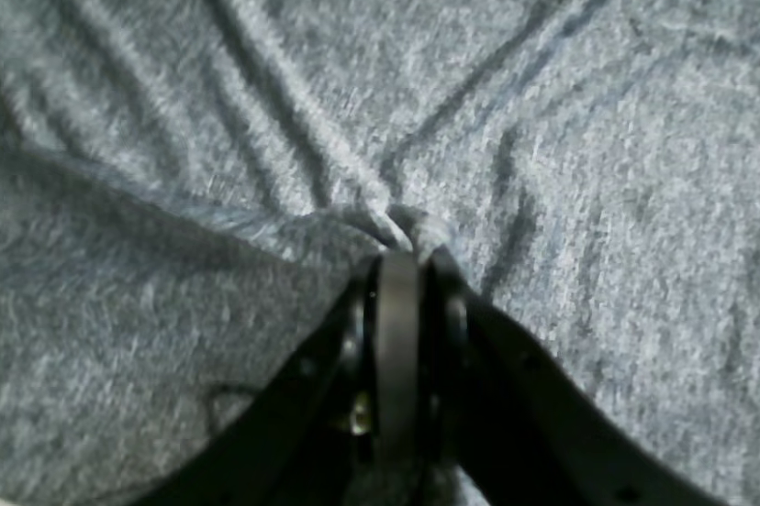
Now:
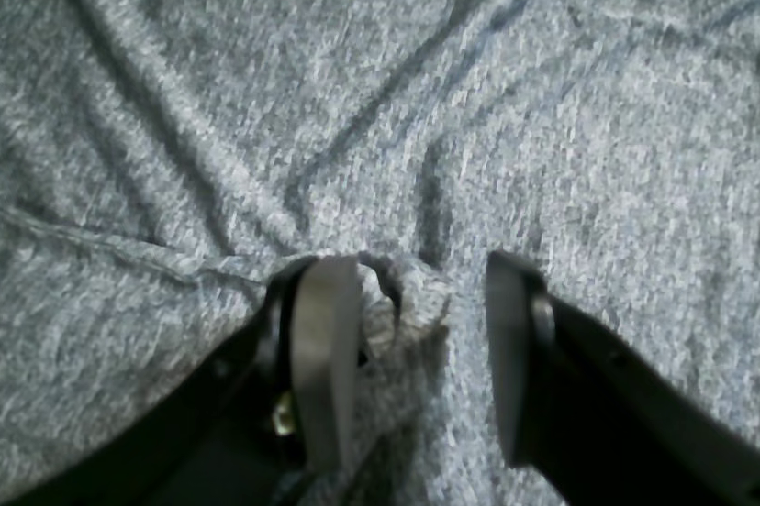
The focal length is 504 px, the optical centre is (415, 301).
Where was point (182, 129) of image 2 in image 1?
[297, 108]
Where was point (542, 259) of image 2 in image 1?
[601, 232]
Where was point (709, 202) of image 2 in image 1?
[751, 189]
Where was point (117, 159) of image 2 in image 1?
[240, 131]
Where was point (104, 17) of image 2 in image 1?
[237, 14]
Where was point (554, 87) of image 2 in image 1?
[616, 85]
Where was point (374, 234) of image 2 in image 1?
[455, 203]
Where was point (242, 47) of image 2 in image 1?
[348, 42]
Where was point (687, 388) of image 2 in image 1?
[728, 350]
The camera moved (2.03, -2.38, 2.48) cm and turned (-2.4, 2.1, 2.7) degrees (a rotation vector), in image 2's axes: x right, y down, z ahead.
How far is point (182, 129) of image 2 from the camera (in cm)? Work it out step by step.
Match in image 1: (297, 108)
Lens distortion: small
With the camera's turn undone = (297, 108) rotated by (2.4, -2.1, -2.7) degrees = (265, 88)
Parallax in x = 265 - 182 = 83 px
Pixels from centre = 265 - 415 = -150 px
Depth = (focal length * move right - pixels from centre * move ahead) / parallax = (504 * 2.03 - (-150) * 2.48) / 83 = (1023.12 - (-372)) / 83 = 1395.12 / 83 = 16.8 cm
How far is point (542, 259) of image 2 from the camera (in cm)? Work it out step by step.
Match in image 1: (601, 232)
Lens distortion: small
With the camera's turn undone = (601, 232) rotated by (2.4, -2.1, -2.7) degrees = (578, 203)
Parallax in y = 203 - 259 = -56 px
Pixels from centre = 203 - 301 = -98 px
Depth = (focal length * move down - pixels from centre * move ahead) / parallax = (504 * (-2.38) - (-98) * 2.48) / (-56) = (-1199.52 - (-243.04)) / (-56) = -956.48 / (-56) = 17.1 cm
